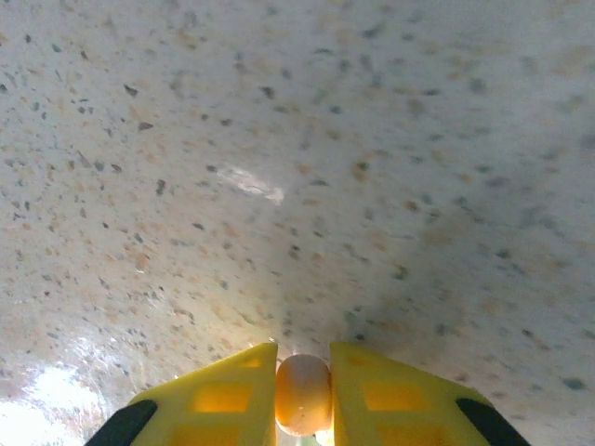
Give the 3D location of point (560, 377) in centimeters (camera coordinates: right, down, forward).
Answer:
(5.8, 3.4, 8.0)

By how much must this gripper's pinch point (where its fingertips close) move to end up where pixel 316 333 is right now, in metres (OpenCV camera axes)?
(0.003, -0.007, 0.000)

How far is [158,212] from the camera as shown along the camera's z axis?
0.090 m

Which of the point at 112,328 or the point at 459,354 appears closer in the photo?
the point at 459,354

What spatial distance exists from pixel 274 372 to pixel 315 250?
2.7cm

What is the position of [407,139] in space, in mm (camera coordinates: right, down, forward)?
(20, -16, 67)

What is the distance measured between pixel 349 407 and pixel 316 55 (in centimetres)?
6.2

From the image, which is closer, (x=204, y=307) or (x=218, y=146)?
(x=218, y=146)

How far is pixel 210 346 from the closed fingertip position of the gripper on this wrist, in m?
0.031

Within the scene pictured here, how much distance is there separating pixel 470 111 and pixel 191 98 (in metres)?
0.054

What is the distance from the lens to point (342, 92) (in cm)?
6.6

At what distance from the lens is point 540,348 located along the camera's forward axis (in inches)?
3.08

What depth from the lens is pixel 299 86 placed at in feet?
0.223

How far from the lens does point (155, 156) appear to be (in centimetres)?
8.3

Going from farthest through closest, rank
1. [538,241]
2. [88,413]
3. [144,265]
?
[88,413]
[144,265]
[538,241]

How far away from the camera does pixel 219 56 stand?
2.73 inches

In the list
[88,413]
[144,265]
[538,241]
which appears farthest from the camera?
[88,413]

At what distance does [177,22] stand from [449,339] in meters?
0.088

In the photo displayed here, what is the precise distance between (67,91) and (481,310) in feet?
0.342

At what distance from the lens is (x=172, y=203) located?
88mm

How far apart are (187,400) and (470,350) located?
6.3cm

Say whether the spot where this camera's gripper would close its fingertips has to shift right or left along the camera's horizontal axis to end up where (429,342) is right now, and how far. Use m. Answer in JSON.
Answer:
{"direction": "right", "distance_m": 0.029}

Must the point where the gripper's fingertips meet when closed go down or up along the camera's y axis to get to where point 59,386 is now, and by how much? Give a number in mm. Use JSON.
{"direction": "down", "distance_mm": 28}

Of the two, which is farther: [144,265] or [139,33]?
[144,265]

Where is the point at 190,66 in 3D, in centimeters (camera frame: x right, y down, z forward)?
(-2.2, -3.2, 7.2)

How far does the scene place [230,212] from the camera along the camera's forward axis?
0.276 ft

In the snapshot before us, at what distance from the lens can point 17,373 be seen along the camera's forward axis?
0.478 ft
